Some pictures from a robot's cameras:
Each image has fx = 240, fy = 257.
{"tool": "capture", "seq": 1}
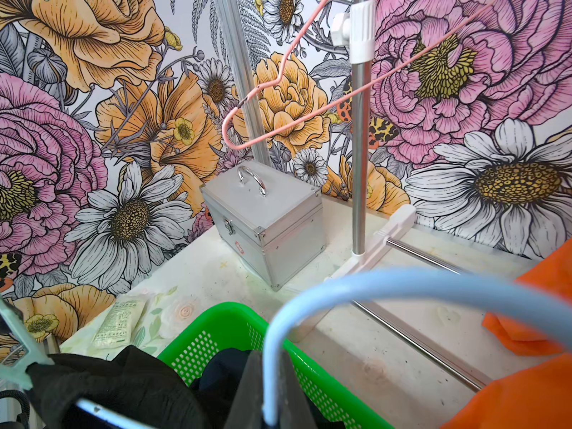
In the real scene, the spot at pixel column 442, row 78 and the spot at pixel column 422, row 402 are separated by 47.4 cm, point to point.
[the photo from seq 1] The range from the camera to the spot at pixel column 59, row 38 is 40.8 cm.
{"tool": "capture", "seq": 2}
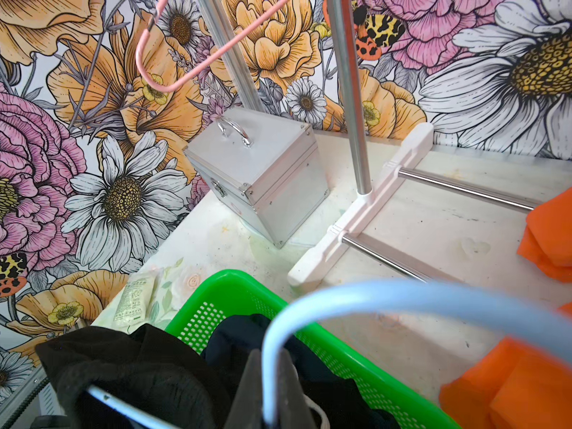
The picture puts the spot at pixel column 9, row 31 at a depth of 36.6 cm.
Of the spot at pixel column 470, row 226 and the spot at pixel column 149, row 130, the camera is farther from the spot at pixel column 149, row 130.
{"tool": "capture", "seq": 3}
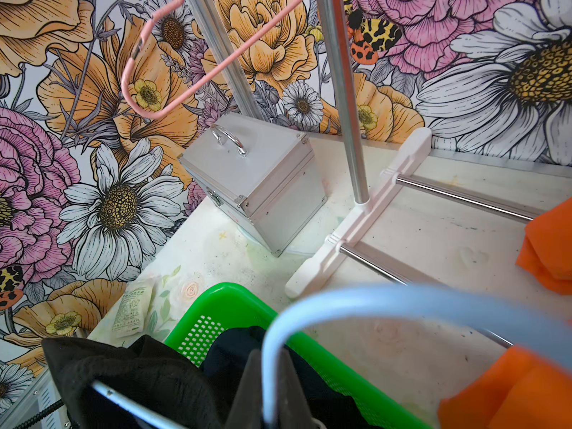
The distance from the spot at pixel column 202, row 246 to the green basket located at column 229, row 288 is 23.8 cm.
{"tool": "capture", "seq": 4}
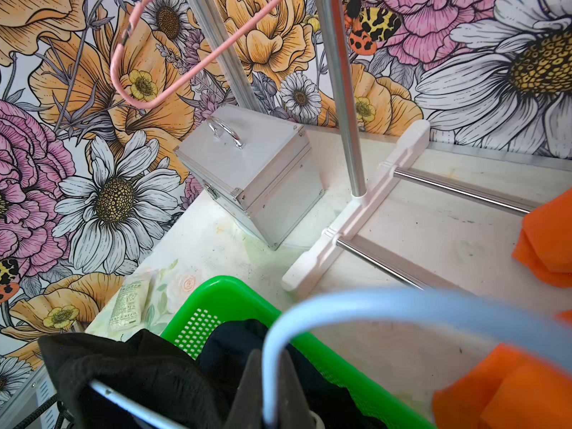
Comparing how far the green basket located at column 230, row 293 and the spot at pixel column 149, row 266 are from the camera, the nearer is the green basket located at column 230, row 293.
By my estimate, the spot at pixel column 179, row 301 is 48.2 cm from the camera.
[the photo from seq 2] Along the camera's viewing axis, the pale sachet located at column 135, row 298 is 49.3 cm out.
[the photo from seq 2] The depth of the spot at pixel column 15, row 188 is 41.4 cm.
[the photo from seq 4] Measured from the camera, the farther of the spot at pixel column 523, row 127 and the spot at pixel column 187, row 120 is the spot at pixel column 187, row 120.
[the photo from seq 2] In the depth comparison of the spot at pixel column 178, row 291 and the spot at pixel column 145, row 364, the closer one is the spot at pixel column 145, row 364.
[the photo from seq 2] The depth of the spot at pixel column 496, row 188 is 40.6 cm.
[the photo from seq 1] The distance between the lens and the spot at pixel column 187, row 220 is 69.3 cm.
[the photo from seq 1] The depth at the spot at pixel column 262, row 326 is 35.3 cm.
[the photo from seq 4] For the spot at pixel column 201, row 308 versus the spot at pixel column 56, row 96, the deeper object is the spot at pixel column 56, row 96.
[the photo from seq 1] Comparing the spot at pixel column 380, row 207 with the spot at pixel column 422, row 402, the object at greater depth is the spot at pixel column 380, row 207.
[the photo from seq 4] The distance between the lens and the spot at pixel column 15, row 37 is 37.0 cm.
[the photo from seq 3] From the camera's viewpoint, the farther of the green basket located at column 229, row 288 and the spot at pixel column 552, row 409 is the green basket located at column 229, row 288.
